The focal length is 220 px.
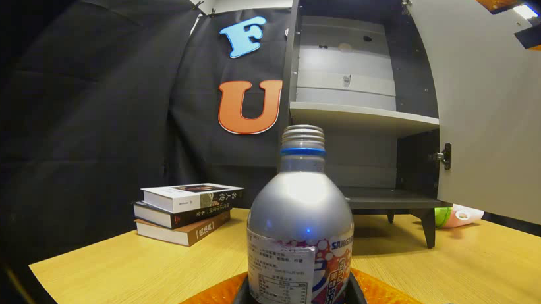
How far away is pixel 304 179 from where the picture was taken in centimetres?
10.6

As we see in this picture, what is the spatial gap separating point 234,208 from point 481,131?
0.80 meters

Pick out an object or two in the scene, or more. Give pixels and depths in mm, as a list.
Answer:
- grey cabinet (359, 116): 394 mm
- silver bottle (300, 231): 87 mm

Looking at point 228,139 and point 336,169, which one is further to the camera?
point 228,139

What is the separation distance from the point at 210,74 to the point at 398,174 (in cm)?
93.9

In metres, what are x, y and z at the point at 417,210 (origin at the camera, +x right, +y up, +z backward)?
(0.304, -0.131, -0.344)

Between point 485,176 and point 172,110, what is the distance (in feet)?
3.63

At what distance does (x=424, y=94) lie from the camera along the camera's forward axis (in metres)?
0.42

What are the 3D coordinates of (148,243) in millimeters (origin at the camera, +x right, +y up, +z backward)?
(-291, -217, -381)

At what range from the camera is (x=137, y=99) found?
0.74 meters

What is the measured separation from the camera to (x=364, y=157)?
0.60 metres

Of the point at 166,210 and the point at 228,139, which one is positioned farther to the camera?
the point at 228,139

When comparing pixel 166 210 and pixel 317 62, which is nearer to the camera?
pixel 166 210

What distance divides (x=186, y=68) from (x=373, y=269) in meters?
1.16

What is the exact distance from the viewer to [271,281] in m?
0.09

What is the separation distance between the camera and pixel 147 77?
0.77 meters

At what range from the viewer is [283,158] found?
11.8cm

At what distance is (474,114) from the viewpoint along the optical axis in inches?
9.46
